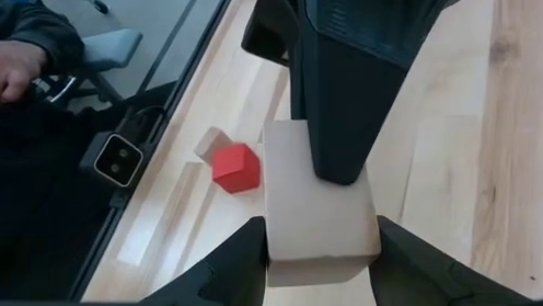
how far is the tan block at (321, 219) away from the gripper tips about 1.7 centimetres
